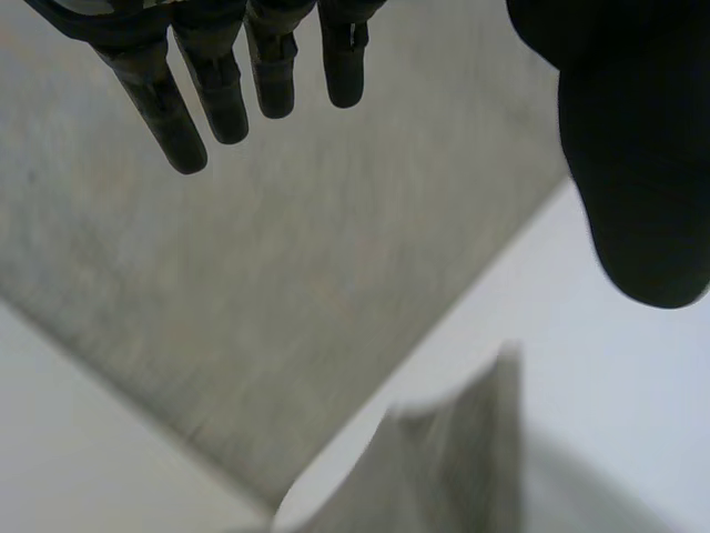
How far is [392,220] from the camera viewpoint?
1.815 ft

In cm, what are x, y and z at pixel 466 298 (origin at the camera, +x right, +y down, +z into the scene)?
(14.2, 3.6, 56.2)

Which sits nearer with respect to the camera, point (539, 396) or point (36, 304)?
point (539, 396)

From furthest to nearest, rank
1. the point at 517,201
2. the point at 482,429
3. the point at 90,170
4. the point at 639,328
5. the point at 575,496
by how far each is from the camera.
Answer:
the point at 517,201
the point at 90,170
the point at 482,429
the point at 639,328
the point at 575,496

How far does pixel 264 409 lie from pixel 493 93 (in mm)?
498

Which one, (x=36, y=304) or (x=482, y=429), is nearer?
(x=482, y=429)

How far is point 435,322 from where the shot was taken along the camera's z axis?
570 mm

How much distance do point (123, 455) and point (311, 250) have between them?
0.975 feet

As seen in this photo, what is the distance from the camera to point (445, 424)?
377 mm

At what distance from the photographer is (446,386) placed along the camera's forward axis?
433 millimetres

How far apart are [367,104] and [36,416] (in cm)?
48.5

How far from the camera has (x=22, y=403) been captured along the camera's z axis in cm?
41.0

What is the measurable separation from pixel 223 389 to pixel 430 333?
27.0 cm

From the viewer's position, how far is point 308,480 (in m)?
0.523

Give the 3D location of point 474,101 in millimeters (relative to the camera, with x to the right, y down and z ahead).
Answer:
(152, -218, 559)

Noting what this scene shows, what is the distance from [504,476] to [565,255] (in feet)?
0.804

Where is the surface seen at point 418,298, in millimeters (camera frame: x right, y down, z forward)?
(81, 36, 565)

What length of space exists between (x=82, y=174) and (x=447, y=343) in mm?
461

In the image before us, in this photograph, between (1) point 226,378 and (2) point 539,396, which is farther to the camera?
(1) point 226,378

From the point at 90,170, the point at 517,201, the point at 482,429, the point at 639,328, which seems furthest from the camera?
the point at 517,201

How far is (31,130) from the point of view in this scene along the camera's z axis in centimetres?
48.1

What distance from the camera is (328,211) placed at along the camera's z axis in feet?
1.770

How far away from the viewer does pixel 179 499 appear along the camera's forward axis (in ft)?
1.449
